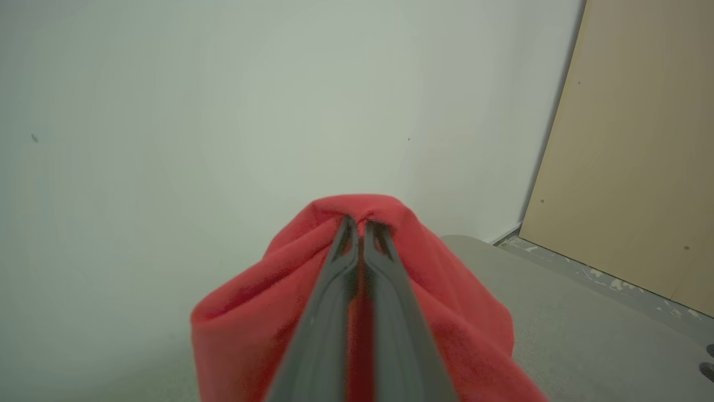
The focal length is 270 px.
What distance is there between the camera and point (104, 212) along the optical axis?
0.916 ft

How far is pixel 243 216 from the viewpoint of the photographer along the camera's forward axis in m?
0.372

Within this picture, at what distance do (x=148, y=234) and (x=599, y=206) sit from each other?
125.4cm

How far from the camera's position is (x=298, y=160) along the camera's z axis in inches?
15.89

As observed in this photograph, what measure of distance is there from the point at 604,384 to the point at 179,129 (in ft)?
1.921

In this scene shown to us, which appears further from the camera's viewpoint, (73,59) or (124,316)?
(124,316)

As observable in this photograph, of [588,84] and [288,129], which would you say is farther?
[588,84]

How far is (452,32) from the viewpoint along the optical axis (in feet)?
1.705

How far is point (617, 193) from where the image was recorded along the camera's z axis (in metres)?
0.859

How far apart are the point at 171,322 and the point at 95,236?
149 millimetres

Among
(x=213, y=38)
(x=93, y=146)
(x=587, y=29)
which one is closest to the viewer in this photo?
(x=93, y=146)

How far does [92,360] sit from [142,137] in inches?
11.26

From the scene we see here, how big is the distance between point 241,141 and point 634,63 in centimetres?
113.4

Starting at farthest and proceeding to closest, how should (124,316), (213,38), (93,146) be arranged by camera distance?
(124,316) → (213,38) → (93,146)

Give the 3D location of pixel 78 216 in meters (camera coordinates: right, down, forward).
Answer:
(-0.291, 0.004, 0.266)

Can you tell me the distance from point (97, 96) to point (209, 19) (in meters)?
0.138

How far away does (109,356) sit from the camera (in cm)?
32.2

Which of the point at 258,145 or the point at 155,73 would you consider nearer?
the point at 155,73

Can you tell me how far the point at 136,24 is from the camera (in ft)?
0.797

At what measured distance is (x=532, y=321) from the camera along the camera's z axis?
0.395 m

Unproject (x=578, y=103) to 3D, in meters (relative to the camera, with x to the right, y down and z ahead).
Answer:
(0.766, -0.376, 0.883)

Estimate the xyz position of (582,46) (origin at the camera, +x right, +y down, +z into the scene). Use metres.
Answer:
(0.745, -0.547, 0.830)

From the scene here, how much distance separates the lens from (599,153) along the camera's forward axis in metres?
0.866
